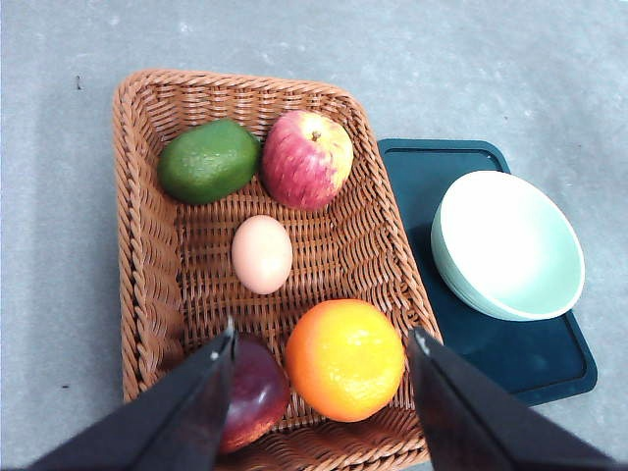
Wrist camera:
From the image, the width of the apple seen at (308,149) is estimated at 3 inches.
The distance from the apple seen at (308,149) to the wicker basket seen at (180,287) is 5 inches.
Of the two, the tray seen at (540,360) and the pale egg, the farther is the tray.
